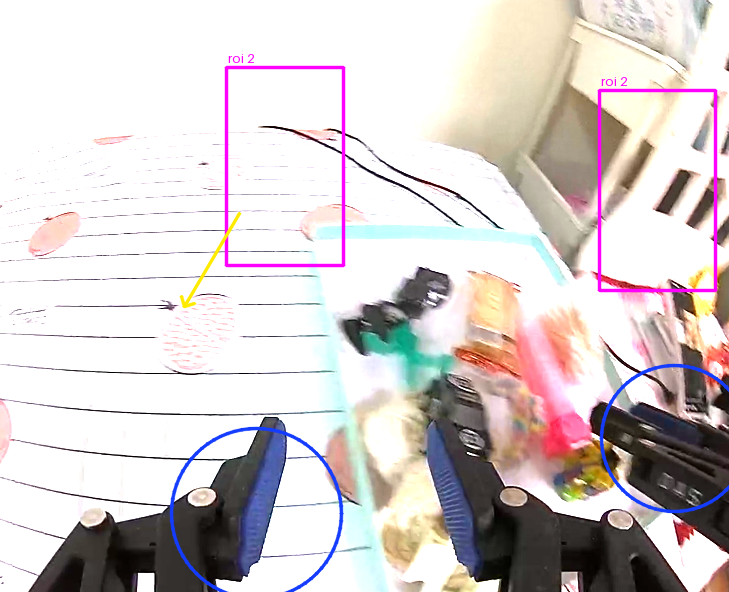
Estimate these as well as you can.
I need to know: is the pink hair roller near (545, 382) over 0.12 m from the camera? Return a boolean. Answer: true
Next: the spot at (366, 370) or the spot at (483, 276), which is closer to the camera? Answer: the spot at (366, 370)
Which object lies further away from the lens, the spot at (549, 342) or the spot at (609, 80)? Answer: the spot at (609, 80)
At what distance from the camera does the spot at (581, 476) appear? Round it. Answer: 0.19 m
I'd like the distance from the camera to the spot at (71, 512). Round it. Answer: 0.14 m
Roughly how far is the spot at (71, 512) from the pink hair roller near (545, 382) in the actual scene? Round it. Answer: 0.33 m
